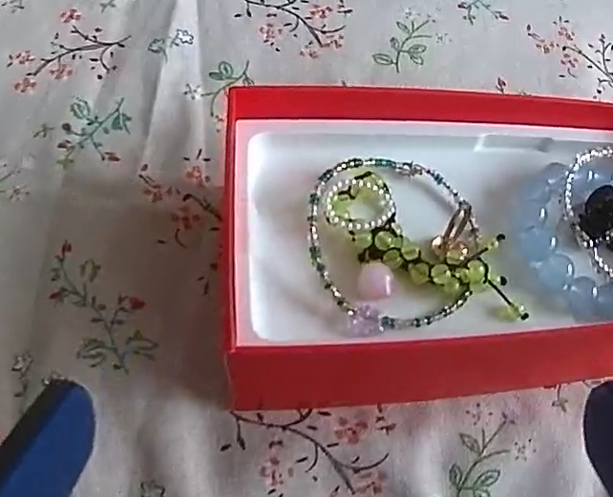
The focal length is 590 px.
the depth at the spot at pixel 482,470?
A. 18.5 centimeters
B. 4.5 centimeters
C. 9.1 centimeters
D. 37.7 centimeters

A

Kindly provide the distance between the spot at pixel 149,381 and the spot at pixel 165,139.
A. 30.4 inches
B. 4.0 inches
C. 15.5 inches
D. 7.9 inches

B

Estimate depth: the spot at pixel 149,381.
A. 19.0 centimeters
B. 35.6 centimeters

A

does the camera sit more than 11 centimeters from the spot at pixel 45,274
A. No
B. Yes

B

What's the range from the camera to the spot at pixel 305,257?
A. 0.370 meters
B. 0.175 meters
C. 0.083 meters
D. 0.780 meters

B

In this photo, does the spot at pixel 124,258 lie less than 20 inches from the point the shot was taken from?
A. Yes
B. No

A

